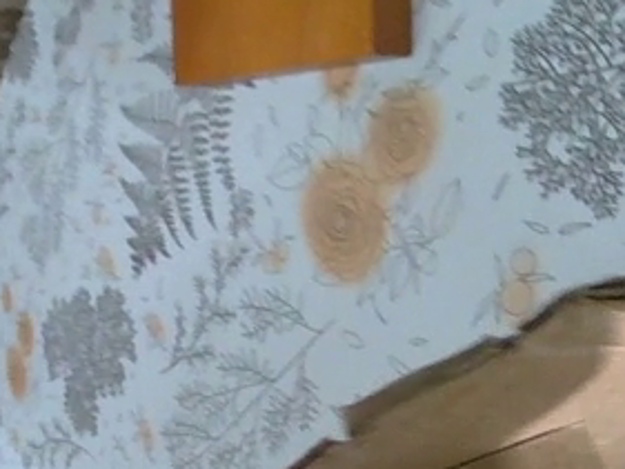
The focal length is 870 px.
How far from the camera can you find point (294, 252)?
34.6 cm

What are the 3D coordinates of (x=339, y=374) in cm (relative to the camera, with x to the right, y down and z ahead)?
(1.0, 5.3, 33.2)

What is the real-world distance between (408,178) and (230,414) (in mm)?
153

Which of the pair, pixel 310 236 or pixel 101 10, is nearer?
pixel 310 236

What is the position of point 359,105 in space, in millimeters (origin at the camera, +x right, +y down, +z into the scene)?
(16, -45, 312)

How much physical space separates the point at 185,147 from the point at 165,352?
0.105 m

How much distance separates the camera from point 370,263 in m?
0.314

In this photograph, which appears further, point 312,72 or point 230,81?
point 230,81

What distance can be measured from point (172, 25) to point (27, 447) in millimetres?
360

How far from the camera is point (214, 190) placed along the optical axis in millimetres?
385

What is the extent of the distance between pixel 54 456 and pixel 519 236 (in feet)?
1.310

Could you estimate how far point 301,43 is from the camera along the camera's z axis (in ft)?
1.004

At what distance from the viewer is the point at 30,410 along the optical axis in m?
0.582

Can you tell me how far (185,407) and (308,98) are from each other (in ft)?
0.565

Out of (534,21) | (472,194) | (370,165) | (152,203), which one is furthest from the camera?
(152,203)

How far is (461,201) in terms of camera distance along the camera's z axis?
0.282 meters

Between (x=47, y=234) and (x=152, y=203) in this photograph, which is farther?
(x=47, y=234)

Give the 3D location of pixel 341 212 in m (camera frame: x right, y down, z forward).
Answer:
(0.010, -0.008, 0.323)

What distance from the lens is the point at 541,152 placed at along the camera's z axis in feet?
0.847

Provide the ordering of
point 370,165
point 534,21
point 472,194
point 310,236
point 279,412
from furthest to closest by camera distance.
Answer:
point 279,412 > point 310,236 > point 370,165 > point 472,194 > point 534,21

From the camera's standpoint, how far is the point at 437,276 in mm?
291

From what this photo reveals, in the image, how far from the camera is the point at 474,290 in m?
0.281

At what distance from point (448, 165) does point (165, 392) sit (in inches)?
8.47
